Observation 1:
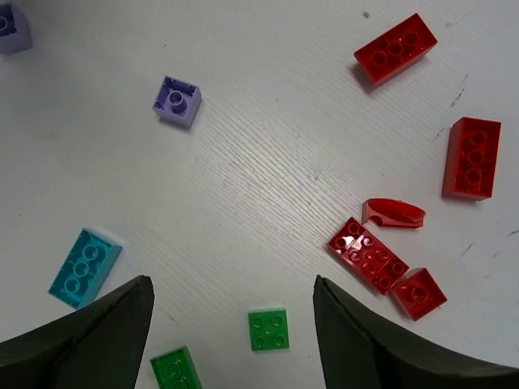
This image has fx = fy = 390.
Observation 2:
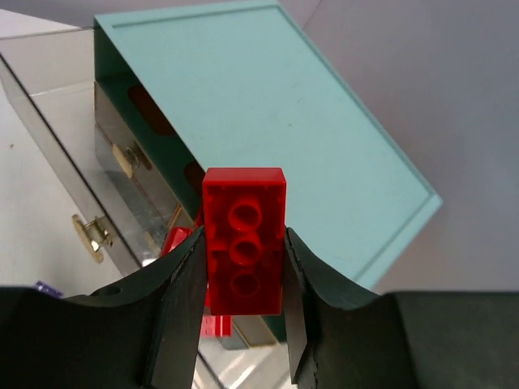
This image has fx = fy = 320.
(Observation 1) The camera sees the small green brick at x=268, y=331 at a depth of 31.8 cm.
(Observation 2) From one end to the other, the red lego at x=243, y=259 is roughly 6.3 cm.
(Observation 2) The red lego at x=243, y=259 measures 3.2 cm across.
